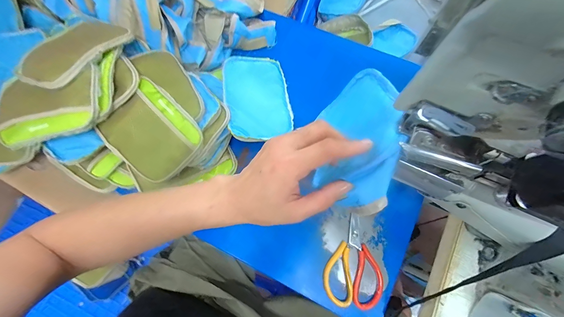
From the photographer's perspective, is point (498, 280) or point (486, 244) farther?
point (486, 244)

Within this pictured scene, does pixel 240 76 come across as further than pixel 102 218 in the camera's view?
Yes

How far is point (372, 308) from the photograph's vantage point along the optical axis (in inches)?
16.79

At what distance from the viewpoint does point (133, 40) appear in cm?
48.3

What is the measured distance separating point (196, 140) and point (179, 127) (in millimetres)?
37

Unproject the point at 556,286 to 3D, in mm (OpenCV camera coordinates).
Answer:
(303, 141, 267)

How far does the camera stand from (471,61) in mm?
114

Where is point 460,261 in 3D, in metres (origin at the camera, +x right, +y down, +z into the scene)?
(0.272, 0.157, 0.369)

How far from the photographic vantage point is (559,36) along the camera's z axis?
8.0 cm

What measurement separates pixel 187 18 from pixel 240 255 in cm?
52.5

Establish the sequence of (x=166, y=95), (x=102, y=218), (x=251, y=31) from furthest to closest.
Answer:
(x=251, y=31), (x=166, y=95), (x=102, y=218)

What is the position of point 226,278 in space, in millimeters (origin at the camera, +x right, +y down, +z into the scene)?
(-113, 241, 489)

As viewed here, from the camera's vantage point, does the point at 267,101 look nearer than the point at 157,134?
No

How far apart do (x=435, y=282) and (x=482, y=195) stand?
0.717 ft

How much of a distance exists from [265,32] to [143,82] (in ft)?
0.960

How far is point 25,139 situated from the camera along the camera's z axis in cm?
40.5

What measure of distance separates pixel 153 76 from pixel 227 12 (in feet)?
0.731

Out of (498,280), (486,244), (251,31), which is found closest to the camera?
(498,280)

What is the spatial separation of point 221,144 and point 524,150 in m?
0.430

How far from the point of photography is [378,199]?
237mm

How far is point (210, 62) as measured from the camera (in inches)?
20.72

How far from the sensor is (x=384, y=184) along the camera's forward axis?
0.233 m

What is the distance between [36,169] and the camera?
0.529 metres
